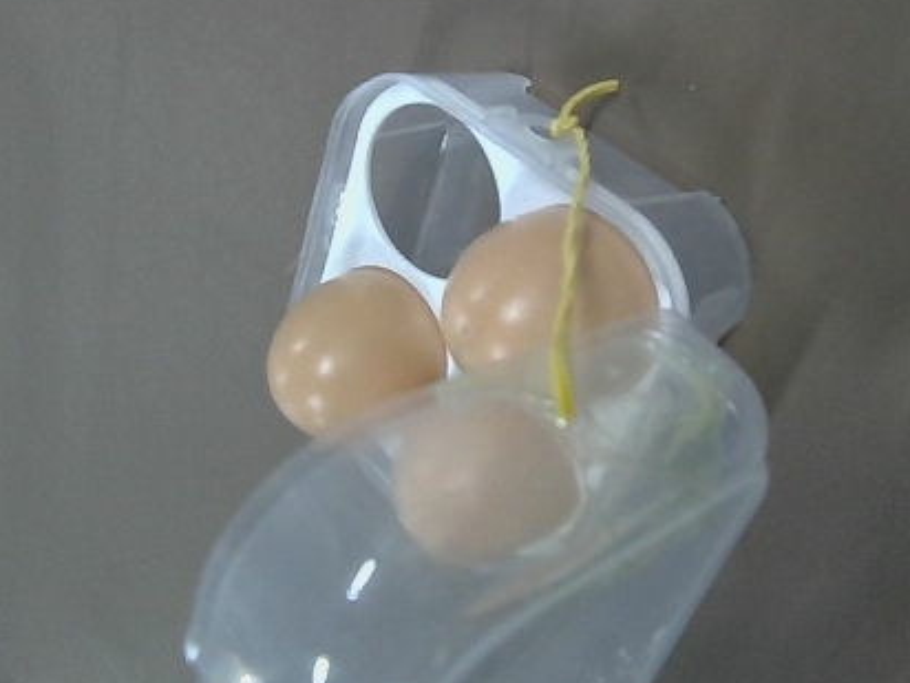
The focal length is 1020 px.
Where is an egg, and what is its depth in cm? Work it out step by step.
Position in the image: (358, 343)
Opposite edges: (269, 385), (430, 307)
Span in the image = sqrt((430 - 269)**2 + (385 - 307)**2) = 179 px
Actual span ~ 4.3 cm
Depth = focal length * actual span / span in the image = 1020 * 4.3 / 179 = 24.5 cm
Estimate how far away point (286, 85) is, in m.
0.31
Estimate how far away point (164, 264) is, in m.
0.38
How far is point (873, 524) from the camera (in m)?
0.22
